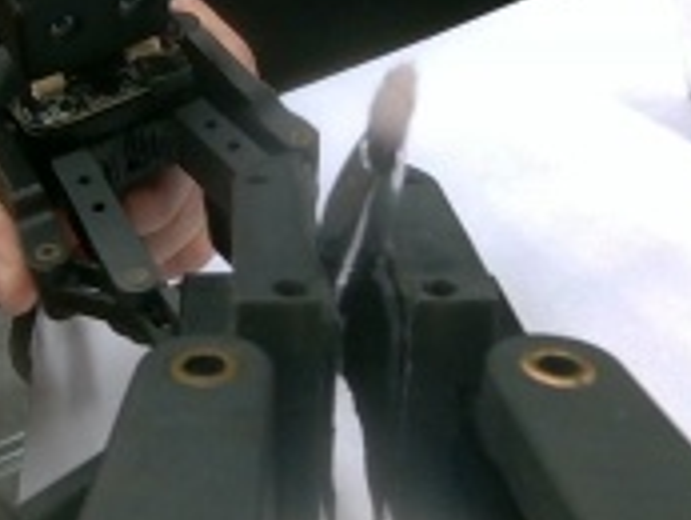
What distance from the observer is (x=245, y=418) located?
65 mm

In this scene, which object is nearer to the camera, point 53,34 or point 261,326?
point 261,326

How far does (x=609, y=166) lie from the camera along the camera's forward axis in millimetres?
356

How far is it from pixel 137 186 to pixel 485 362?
19.2cm

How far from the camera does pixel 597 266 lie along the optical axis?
31.0 centimetres

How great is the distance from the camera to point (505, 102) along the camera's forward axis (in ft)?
1.40

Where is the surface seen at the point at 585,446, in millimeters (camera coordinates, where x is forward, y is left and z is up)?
(64, -16, -13)

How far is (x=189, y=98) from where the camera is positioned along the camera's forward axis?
0.23 metres

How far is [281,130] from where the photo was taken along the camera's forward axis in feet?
0.73

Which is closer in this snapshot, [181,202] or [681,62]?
[181,202]

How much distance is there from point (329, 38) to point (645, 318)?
59.9 cm

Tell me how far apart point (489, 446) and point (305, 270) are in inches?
0.88

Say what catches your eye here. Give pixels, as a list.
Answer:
- blurred pen (393, 122)

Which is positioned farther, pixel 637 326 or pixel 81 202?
pixel 637 326

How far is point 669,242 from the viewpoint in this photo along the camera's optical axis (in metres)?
0.31

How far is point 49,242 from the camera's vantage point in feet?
0.64

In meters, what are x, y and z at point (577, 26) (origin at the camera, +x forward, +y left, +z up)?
(0.472, -0.123, 0.126)

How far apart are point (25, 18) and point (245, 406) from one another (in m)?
0.17
